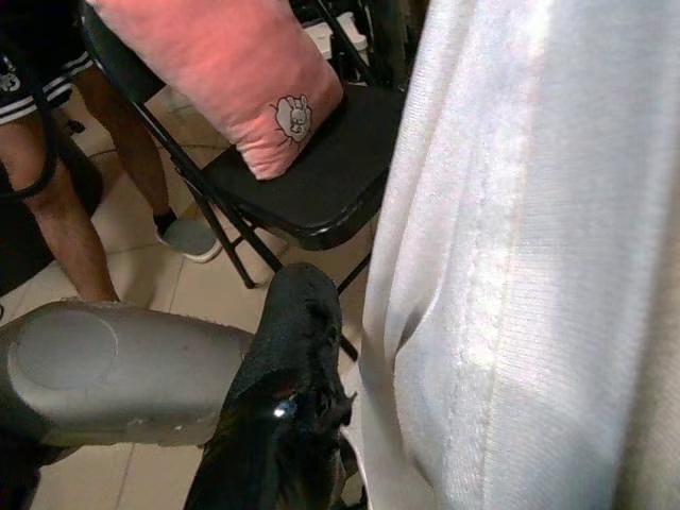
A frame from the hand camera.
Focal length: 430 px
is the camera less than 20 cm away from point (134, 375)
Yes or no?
no
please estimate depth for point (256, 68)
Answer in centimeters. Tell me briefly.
The depth at point (256, 68) is 66.0 cm.
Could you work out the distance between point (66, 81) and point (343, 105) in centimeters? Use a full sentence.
The real-world distance between point (66, 81) and point (343, 105) is approximately 60.4 cm.
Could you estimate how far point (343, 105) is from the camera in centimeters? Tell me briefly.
The range from the camera to point (343, 105) is 84.3 cm.
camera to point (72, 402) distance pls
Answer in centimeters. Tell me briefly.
Point (72, 402) is at a depth of 23.4 cm.
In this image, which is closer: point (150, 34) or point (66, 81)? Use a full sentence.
Looking at point (150, 34) and point (66, 81), the camera sits closer to point (150, 34).
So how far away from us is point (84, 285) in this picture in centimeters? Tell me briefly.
Point (84, 285) appears at a camera distance of 103.1 cm.
